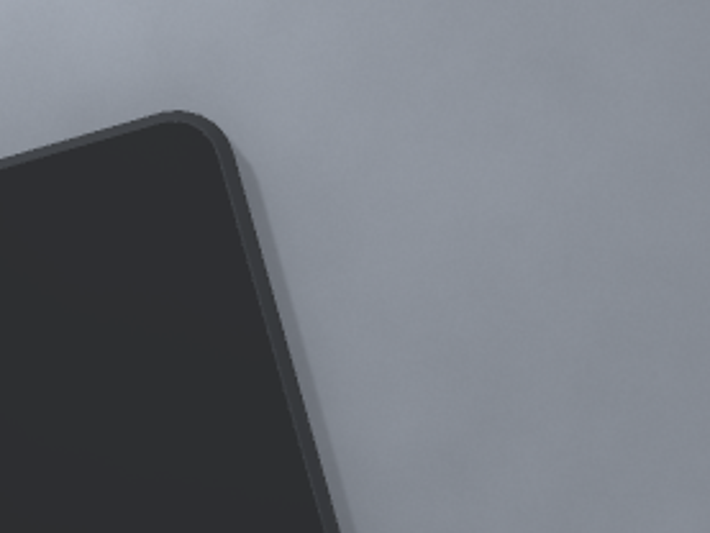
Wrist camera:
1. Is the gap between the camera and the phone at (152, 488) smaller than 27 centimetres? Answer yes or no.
Yes.
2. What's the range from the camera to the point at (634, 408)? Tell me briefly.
It's roughly 21.8 centimetres from the lens.
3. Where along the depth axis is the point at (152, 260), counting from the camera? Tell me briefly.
Depth: 21.2 centimetres.
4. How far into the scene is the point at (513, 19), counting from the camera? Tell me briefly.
Roughly 21.2 centimetres.
